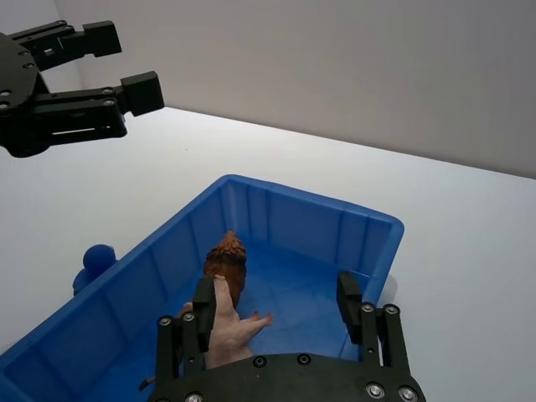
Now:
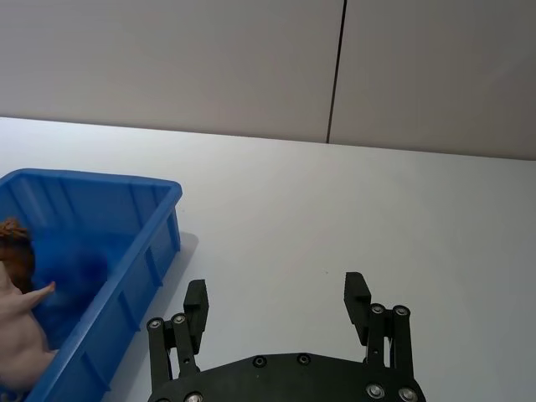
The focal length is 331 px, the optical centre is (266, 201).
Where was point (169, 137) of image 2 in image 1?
[348, 151]
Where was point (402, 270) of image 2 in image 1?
out of view
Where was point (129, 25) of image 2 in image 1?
[331, 31]
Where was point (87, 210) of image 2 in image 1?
[284, 228]
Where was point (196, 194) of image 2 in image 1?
hidden
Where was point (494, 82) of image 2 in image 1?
out of view
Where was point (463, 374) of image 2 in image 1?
out of view
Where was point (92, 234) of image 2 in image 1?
[282, 253]
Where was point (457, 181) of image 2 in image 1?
out of view
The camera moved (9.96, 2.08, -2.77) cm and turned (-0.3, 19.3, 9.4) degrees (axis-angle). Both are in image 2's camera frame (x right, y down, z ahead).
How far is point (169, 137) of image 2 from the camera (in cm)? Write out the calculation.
Match in image 1: (348, 151)
Lens distortion: small
Without the rotation = (348, 151) rotated by (0.3, -19.3, -9.4) degrees = (226, 147)
Parallax in x = 226 - 169 = 57 px
Pixels from centre = 226 - 266 = -40 px
Depth = (focal length * move right - pixels from centre * move ahead) / parallax = (331 * 9.96 - (-40) * (-2.77)) / 57 = (3296.76 - 110.8) / 57 = 3185.96 / 57 = 55.9 cm
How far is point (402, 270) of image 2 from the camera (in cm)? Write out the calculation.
Match in image 1: out of view, so can't triangulate
Estimated depth: about 32.4 cm
